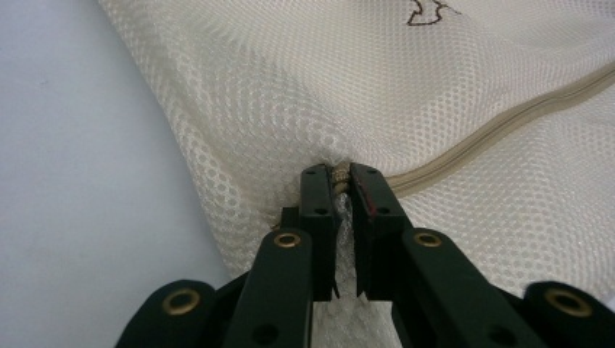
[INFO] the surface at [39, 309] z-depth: 99 millimeters.
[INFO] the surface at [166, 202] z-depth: 125 millimeters.
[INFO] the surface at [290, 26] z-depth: 187 millimeters.
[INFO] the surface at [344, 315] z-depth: 93 millimeters.
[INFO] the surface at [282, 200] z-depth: 112 millimeters.
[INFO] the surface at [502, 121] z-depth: 185 millimeters.
